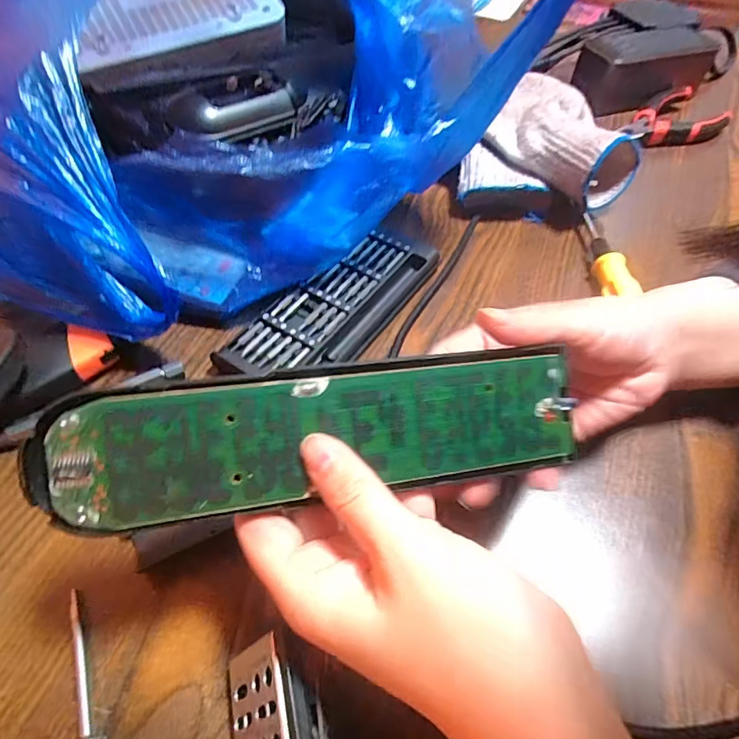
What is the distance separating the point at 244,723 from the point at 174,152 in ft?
0.864

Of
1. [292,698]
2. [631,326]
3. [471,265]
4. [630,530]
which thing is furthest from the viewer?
[471,265]

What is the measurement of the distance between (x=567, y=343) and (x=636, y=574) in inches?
4.57

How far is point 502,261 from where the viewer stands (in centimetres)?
36.2

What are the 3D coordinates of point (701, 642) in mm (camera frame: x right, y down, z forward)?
(143, 118, 212)

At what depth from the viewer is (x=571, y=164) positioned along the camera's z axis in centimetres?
36.7

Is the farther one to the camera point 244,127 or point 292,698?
point 244,127

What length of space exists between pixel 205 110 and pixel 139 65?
90 millimetres

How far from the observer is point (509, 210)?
394 mm

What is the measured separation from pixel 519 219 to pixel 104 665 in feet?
1.254

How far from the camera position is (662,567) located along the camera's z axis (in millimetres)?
231

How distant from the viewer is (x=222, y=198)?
288 millimetres

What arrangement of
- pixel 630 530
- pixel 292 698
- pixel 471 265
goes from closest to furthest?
pixel 292 698, pixel 630 530, pixel 471 265

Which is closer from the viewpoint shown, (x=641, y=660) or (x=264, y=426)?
(x=264, y=426)

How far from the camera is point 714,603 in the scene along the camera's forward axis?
221mm

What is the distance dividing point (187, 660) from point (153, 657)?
1.4 centimetres

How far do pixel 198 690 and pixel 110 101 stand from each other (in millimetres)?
354

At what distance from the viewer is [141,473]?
6.13 inches

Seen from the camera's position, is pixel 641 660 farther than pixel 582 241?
No

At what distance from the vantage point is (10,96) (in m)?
0.234

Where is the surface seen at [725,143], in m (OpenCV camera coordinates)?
(0.329, -0.208, 0.478)

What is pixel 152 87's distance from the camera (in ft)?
1.133

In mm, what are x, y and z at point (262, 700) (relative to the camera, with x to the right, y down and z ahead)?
(-36, 113, 164)
